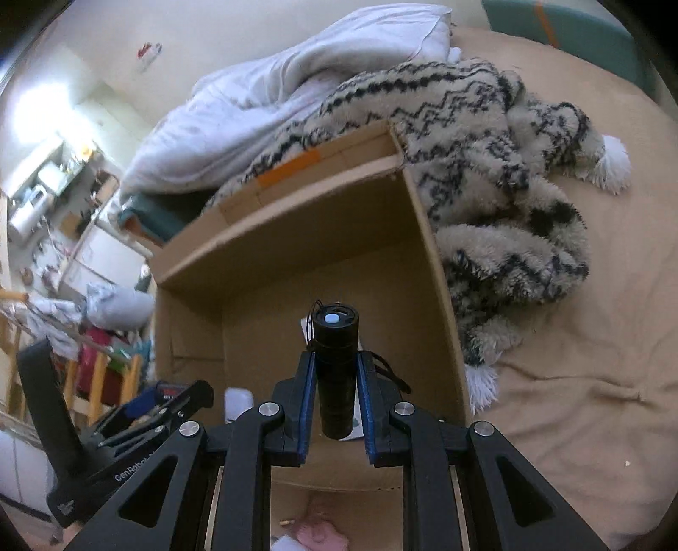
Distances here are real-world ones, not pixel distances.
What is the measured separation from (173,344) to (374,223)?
0.25m

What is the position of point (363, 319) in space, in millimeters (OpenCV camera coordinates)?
(25, 23, 242)

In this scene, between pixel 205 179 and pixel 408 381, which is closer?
pixel 408 381

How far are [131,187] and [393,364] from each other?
64.2 centimetres

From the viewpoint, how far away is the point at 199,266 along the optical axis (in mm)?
228

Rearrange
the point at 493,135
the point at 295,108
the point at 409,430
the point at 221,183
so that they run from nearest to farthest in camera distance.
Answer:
the point at 409,430 → the point at 493,135 → the point at 295,108 → the point at 221,183

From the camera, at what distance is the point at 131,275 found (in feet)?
6.89

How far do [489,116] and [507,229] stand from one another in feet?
0.50

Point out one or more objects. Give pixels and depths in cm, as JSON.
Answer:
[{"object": "black flashlight", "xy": [337, 356], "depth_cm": 10.9}, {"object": "open cardboard box", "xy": [279, 237], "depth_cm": 20.7}, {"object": "black-and-cream fuzzy blanket", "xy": [487, 170], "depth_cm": 17.8}]

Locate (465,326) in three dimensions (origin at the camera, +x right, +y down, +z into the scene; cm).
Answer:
(10.6, 2.7, 19.6)

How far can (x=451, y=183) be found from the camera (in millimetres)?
220

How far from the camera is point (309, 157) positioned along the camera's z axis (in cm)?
31.4

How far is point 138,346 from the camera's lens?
1428 mm

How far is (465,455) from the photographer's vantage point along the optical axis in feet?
0.20

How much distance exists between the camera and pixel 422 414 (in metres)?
0.07

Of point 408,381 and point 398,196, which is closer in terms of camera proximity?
point 398,196

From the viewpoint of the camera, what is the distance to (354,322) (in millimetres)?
108

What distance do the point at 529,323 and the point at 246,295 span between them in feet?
1.03
